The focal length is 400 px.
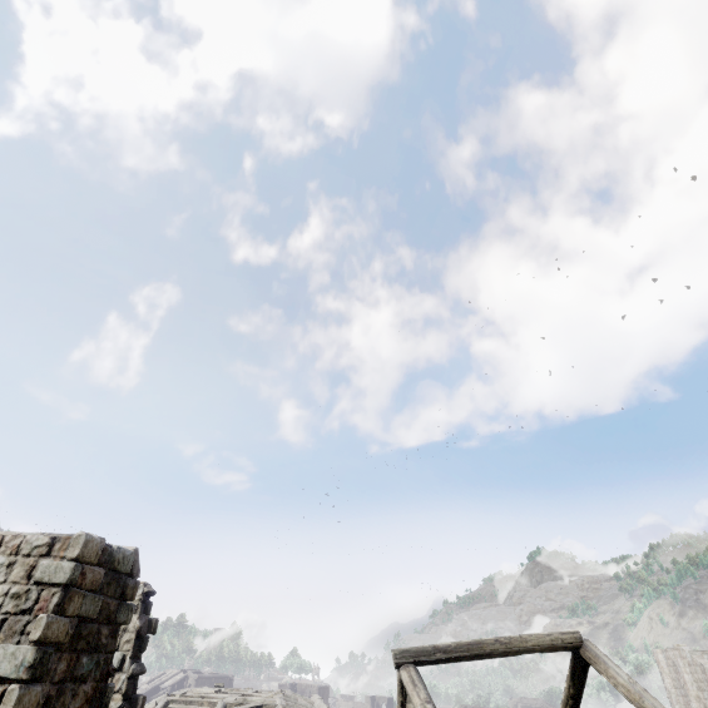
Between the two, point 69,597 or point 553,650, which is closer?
point 69,597

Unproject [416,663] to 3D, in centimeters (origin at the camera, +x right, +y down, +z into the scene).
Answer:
(162, 808, 1042)

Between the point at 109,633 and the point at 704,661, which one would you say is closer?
the point at 109,633

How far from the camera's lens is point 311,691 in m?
63.6

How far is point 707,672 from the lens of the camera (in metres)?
27.7

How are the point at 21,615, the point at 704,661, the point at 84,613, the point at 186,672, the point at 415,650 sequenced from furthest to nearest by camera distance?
the point at 186,672 → the point at 704,661 → the point at 415,650 → the point at 84,613 → the point at 21,615

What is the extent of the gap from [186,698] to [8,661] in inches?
536

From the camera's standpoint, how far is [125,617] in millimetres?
7756

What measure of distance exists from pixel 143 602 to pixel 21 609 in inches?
231

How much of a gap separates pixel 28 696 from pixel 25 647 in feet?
2.05

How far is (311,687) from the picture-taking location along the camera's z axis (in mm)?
63882

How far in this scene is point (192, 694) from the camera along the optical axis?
17672mm

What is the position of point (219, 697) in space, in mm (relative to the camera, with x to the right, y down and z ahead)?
(-5978, 15279, 17628)

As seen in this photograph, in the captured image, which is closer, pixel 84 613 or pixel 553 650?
pixel 84 613

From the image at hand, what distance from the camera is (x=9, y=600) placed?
6332 millimetres

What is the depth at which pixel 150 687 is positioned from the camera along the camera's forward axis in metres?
50.9

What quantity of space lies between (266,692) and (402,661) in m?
14.7

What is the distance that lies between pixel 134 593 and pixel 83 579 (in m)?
1.58

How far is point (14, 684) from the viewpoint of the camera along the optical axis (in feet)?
18.4

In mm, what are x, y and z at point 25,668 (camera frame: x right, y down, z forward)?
(-4763, 4565, 5708)

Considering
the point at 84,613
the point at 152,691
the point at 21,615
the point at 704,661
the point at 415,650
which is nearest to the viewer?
the point at 21,615

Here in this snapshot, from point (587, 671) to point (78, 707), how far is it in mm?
11889

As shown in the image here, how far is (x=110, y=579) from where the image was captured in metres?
7.44
